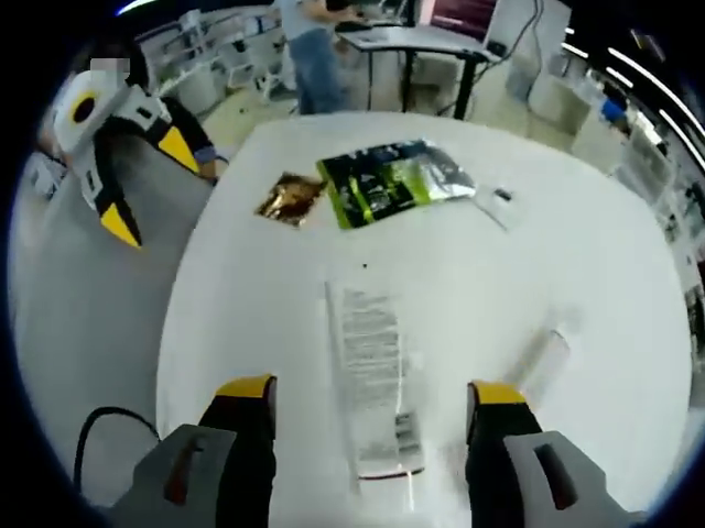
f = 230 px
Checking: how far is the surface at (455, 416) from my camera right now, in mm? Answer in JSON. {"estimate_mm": 136}
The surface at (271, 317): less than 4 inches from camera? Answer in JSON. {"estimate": false}
